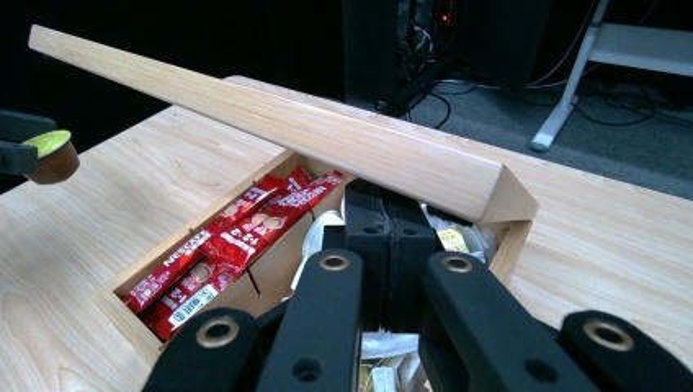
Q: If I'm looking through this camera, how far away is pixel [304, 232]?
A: 29.1 centimetres
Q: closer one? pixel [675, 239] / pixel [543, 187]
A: Pixel [675, 239]
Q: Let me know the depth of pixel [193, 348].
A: 5.2 centimetres
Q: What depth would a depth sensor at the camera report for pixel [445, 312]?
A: 6.3 centimetres
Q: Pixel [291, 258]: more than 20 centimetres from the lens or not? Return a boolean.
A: True
